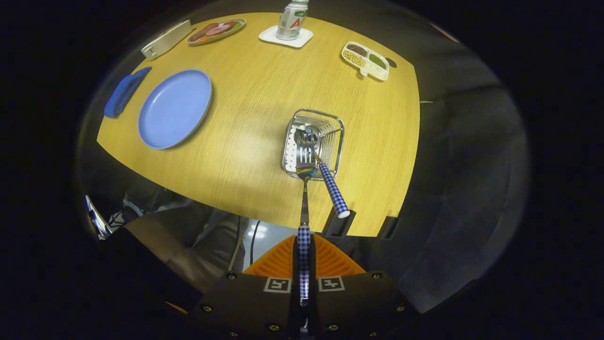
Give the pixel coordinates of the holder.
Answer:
[314,141]

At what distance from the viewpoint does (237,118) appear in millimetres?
263

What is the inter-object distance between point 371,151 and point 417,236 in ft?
1.637

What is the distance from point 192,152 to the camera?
249 millimetres

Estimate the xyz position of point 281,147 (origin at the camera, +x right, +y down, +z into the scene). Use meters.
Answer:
(-0.044, -0.062, 0.287)

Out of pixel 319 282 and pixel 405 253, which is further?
pixel 405 253

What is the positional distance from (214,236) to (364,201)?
491mm

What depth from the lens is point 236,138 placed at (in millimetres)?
267

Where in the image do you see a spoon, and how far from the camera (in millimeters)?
(332, 188), 167 millimeters

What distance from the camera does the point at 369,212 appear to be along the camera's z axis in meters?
0.342

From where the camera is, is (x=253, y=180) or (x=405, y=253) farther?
(x=405, y=253)

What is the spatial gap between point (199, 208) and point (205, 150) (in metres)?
0.486

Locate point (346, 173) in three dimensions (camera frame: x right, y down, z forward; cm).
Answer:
(8.8, -0.8, 32.0)

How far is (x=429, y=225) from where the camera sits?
44.3 cm

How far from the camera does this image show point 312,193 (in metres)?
0.308

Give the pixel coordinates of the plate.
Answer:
[175,108]

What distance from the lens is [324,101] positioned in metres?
0.295

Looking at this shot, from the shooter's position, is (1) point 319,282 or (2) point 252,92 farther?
(2) point 252,92

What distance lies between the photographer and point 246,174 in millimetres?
278

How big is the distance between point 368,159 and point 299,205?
7.55 inches
